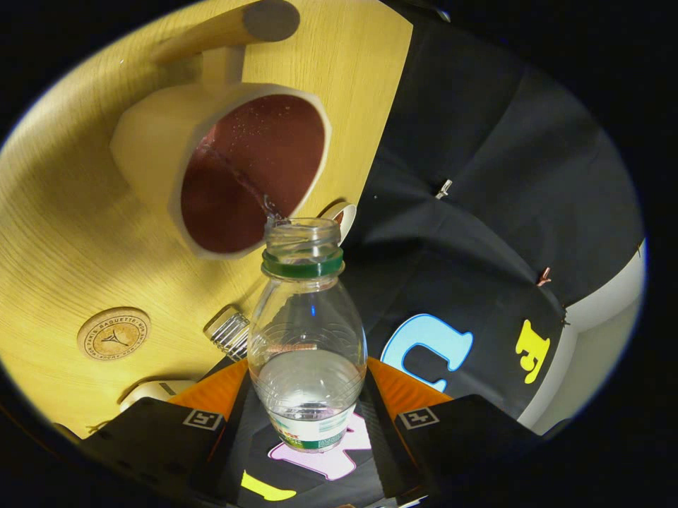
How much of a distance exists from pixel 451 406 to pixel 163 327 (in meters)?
0.31

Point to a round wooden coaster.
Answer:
(114, 334)

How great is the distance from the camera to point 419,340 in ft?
2.13

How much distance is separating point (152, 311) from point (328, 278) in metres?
0.23

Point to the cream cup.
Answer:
(239, 161)

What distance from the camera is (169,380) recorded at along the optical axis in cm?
25.9

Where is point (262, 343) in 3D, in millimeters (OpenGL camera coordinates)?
(-33, -46, -91)

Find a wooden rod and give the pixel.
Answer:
(227, 28)

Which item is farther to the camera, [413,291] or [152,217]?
[413,291]

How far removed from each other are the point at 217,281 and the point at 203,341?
0.17 metres

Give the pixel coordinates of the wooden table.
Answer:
(65,233)

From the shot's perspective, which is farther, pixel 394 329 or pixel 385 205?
pixel 385 205

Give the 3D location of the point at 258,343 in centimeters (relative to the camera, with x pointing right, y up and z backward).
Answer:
(-3.5, -4.6, -9.2)

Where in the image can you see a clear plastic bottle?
[306,339]

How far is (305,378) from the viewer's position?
0.09 metres

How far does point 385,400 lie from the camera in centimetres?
8.3

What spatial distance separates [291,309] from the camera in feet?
0.29

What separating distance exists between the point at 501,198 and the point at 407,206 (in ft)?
1.41

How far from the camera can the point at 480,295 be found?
78.0 centimetres

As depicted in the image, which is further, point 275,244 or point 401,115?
point 401,115

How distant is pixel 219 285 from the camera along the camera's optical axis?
0.29 metres

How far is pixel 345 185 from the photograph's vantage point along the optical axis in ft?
1.63
